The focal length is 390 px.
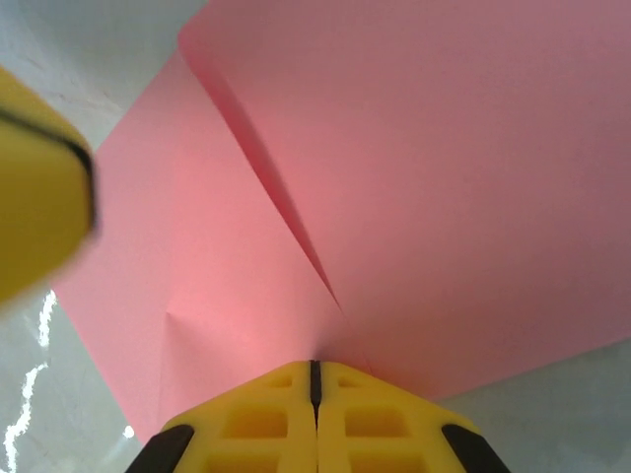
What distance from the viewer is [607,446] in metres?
0.072

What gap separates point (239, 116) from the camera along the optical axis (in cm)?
8.8

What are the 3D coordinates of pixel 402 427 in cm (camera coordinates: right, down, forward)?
(1.6, 3.3, 6.8)

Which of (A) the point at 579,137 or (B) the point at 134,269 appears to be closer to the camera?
(A) the point at 579,137

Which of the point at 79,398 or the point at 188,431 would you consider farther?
the point at 79,398

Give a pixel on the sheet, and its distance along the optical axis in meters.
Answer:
(454, 177), 0.072 meters

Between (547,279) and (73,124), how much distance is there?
126 millimetres

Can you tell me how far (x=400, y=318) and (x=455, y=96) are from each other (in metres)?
0.046

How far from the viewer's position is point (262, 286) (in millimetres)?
96

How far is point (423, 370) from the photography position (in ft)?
0.275

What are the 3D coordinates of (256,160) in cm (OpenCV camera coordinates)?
(-1.2, -1.8, 8.9)

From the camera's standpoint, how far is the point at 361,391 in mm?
75

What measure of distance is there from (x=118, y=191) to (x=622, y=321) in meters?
0.120

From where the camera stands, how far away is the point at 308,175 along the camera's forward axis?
3.32 inches

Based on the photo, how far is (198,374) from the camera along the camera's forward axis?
114mm

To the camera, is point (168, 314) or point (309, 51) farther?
point (168, 314)

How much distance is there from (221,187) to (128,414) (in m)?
0.093

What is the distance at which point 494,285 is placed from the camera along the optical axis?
0.074 metres
